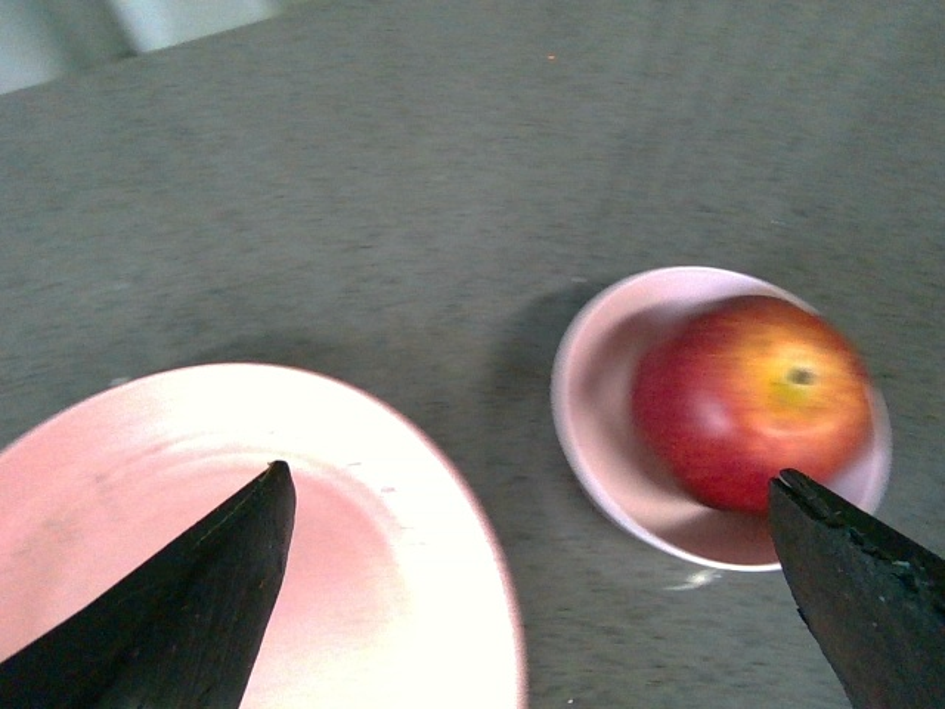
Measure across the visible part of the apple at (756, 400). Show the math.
Actual size ≈ 7.6 cm
Edge pixels: (668, 466), (843, 337)
Size in pixels = √((843 − 668)² + (466 − 337)²) = 217 px
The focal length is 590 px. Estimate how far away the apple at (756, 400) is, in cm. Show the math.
Depth = focal length × actual size / size in pixels = 590 × 7.6 / 217 = 20.7 cm
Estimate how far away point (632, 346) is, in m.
0.261
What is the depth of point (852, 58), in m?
0.383
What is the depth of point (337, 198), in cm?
32.8
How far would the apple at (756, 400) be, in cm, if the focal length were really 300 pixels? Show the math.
Depth = focal length × actual size / size in pixels = 300 × 7.6 / 217 = 10.5 cm
